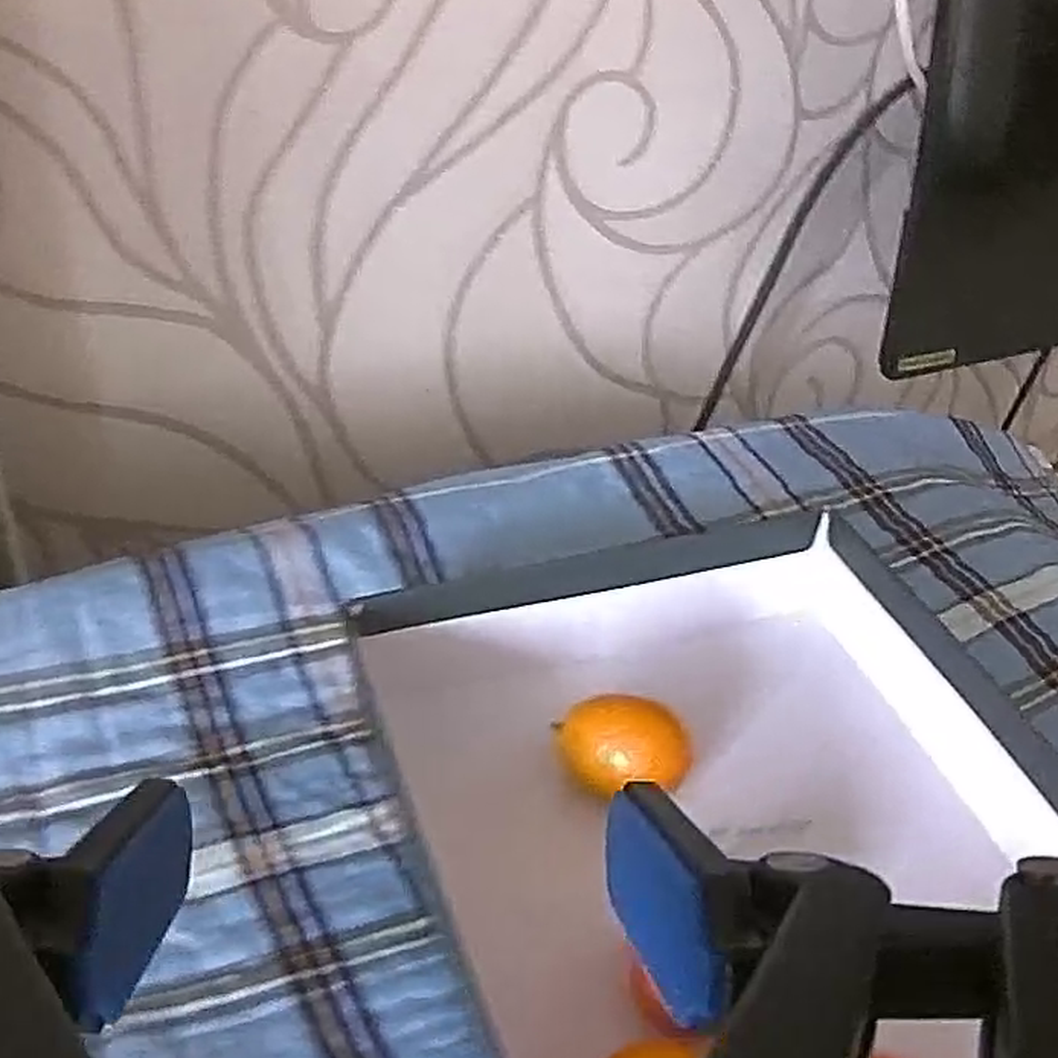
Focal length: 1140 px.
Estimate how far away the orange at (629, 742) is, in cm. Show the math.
Real span ≈ 3.8 cm
Edge pixels: (554, 753), (689, 735)
Span in the image = √((689 - 554)² + (753 - 735)²) = 136 px
Depth = focal length × real span / span in the image = 1140 × 3.8 / 136 = 31.9 cm
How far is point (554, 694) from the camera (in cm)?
35.0
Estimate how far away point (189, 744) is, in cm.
34.8
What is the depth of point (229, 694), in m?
0.361
